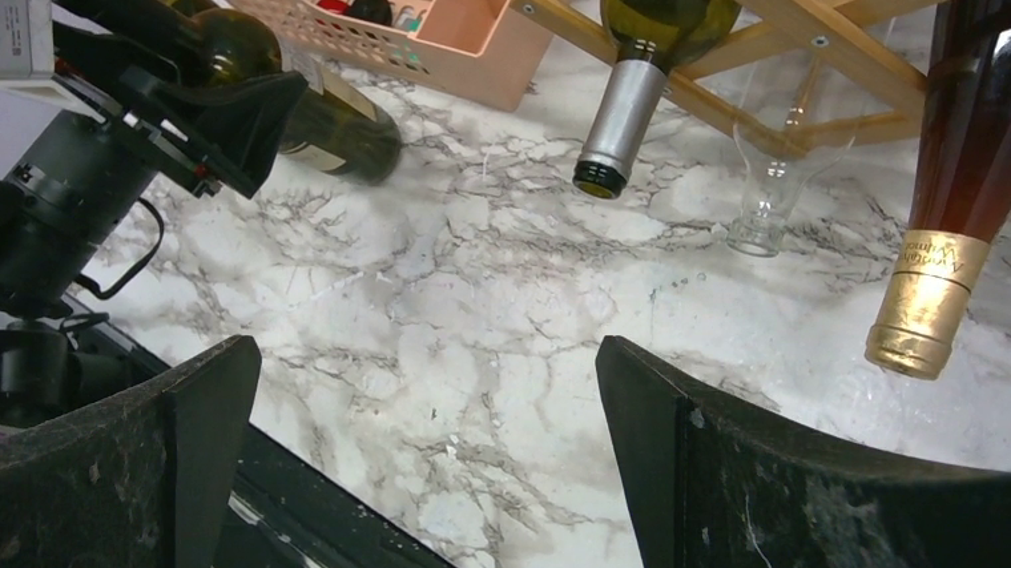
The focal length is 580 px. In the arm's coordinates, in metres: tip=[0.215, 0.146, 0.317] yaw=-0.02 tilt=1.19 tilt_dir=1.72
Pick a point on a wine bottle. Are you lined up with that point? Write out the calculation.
Wine bottle: pixel (962, 190)
Where the gripper would land if it went straight down: (607, 407)
Offset right in the picture ≈ 0.178 m
Offset up in the picture ≈ 0.078 m
Picture right, in the arm's axes = (cos(yaw), sin(yaw)) = (cos(-0.02), sin(-0.02)) = (1.000, -0.020)
Picture up, in the arm's axes = (-sin(yaw), cos(yaw)) = (0.020, 1.000)
Move = offset right × picture right + offset up × picture up = 0.178 × (1.000, -0.020) + 0.078 × (0.020, 1.000) = (0.180, 0.074) m
Goal = tip + move = (0.215, 0.146) + (0.180, 0.074) = (0.395, 0.220) m
Length of the move = √(0.180² + 0.074²) = 0.195 m
Lined up (within 0.02 m)? 0.195 ≥ 0.02, so no
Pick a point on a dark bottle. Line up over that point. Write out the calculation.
Dark bottle: pixel (221, 45)
Where the gripper would land if it went straight down: (607, 407)
Offset right in the picture ≈ -0.178 m
Offset up in the picture ≈ 0.206 m
Picture right, in the arm's axes = (cos(yaw), sin(yaw)) = (cos(-0.02), sin(-0.02)) = (1.000, -0.020)
Picture up, in the arm's axes = (-sin(yaw), cos(yaw)) = (0.020, 1.000)
Move = offset right × picture right + offset up × picture up = -0.178 × (1.000, -0.020) + 0.206 × (0.020, 1.000) = (-0.174, 0.210) m
Goal = tip + move = (0.215, 0.146) + (-0.174, 0.210) = (0.041, 0.356) m
Length of the move = √((-0.174)² + 0.210²) = 0.273 m
Lined up before moving (within 0.02 m)? 0.273 ≥ 0.02, so no
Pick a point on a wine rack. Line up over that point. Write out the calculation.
Wine rack: pixel (813, 21)
Where the gripper would land if it went straight down: (607, 407)
Offset right in the picture ≈ 0.131 m
Offset up in the picture ≈ 0.158 m
Picture right, in the arm's axes = (cos(yaw), sin(yaw)) = (cos(-0.02), sin(-0.02)) = (1.000, -0.020)
Picture up, in the arm's axes = (-sin(yaw), cos(yaw)) = (0.020, 1.000)
Move = offset right × picture right + offset up × picture up = 0.131 × (1.000, -0.020) + 0.158 × (0.020, 1.000) = (0.134, 0.155) m
Goal = tip + move = (0.215, 0.146) + (0.134, 0.155) = (0.349, 0.301) m
Length of the move = √(0.134² + 0.155²) = 0.205 m
Lined up before moving (within 0.02 m)? 0.205 ≥ 0.02, so no
